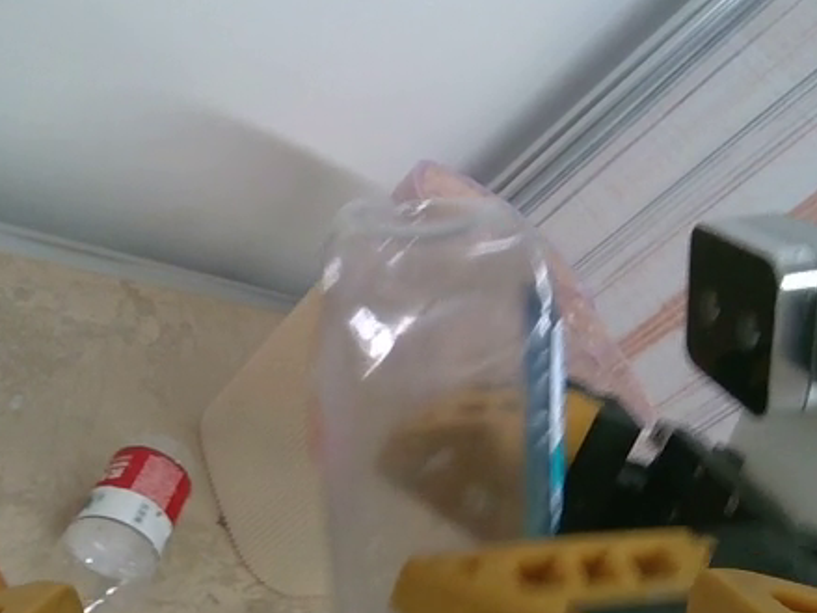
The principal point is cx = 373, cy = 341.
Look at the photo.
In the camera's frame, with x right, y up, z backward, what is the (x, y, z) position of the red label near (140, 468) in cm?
(-15.9, -8.6, -49.3)
